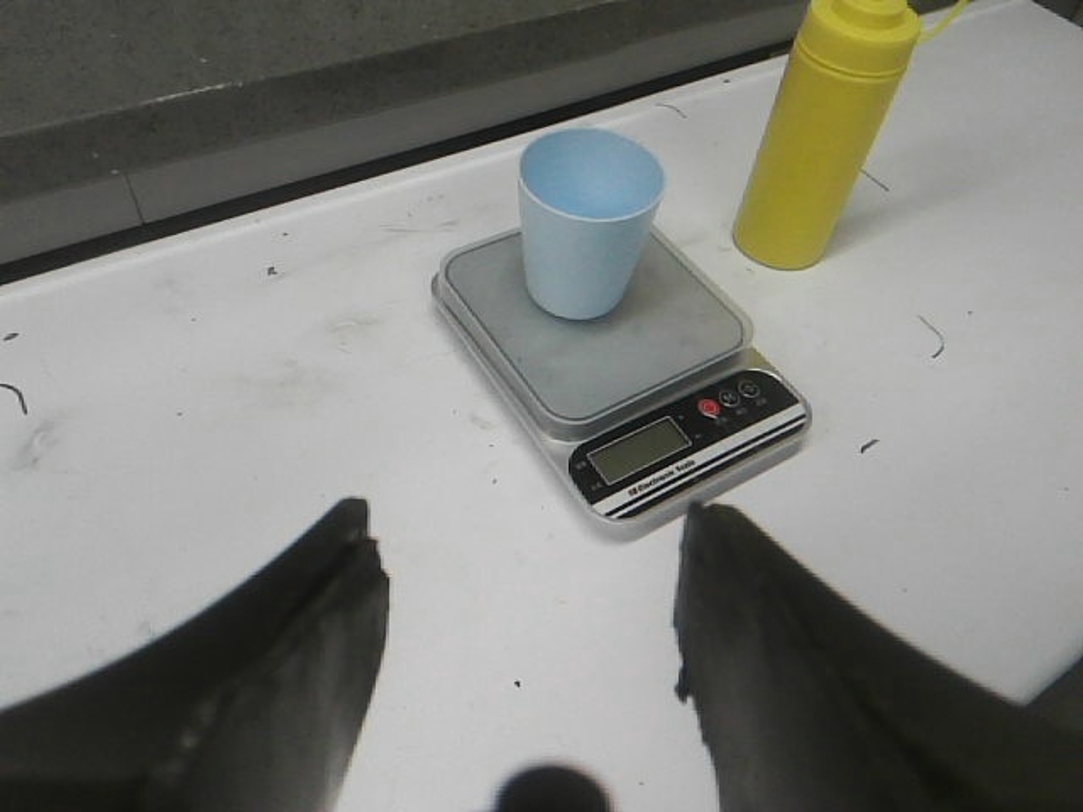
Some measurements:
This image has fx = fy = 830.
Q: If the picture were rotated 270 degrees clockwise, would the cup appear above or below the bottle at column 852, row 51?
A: below
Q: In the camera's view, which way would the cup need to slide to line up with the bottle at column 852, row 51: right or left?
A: right
